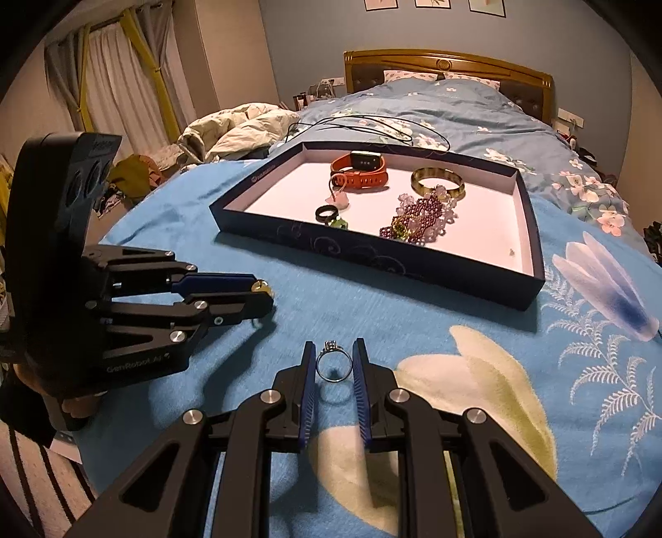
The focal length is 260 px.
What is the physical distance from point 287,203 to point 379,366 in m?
0.220

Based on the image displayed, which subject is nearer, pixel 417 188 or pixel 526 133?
pixel 417 188

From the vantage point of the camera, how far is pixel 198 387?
0.453 feet

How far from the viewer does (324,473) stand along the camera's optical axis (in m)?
0.100

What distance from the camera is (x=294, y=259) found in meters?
0.206

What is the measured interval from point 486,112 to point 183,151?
134.2cm

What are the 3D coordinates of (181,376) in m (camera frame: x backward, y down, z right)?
(-0.144, 0.062, -0.104)

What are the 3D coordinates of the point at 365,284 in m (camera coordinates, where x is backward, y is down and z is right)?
(-0.178, -0.002, 0.023)

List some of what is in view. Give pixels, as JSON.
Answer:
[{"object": "ring", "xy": [333, 366]}]

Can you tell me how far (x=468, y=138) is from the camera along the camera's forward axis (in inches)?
27.87

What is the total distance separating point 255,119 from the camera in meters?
0.772

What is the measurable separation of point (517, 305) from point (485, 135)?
96.9 centimetres

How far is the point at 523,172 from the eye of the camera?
1.631 feet

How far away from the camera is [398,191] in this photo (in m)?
0.253

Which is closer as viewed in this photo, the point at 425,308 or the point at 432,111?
the point at 425,308

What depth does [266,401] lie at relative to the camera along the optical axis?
0.250 feet

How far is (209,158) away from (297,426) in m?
0.863

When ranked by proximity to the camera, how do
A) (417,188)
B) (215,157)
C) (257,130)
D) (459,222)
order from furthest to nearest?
(257,130)
(215,157)
(417,188)
(459,222)
